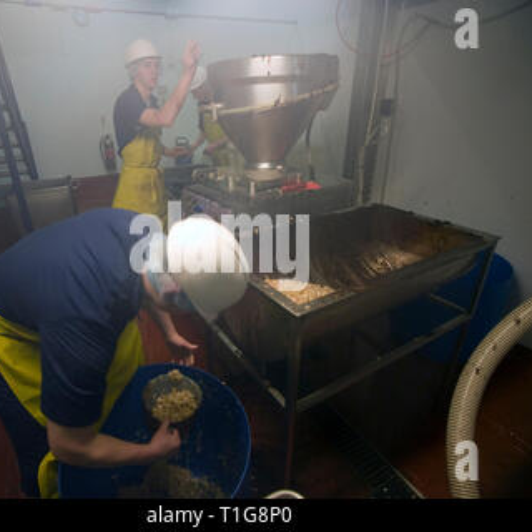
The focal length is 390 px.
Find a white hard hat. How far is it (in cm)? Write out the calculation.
Position in the image: (206, 265)
Edge pixels: (187, 218), (225, 308)
Apparent size = √((225 - 187)² + (308 - 218)²) = 98 px
Physical size ≈ 24.2 cm
Distance from the camera = focal length × physical size / apparent size = 390 × 24.2 / 98 = 96.3 cm
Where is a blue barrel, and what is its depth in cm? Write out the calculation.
Position in the image: (198, 446)
Edge pixels: (59, 469), (246, 419)
Apparent size = √((246 - 59)² + (469 - 419)²) = 194 px
Physical size ≈ 67.7 cm
Distance from the camera = focal length × physical size / apparent size = 390 × 67.7 / 194 = 136.1 cm
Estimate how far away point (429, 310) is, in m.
1.854
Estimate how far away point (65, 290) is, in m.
0.945
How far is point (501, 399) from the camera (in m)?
1.790
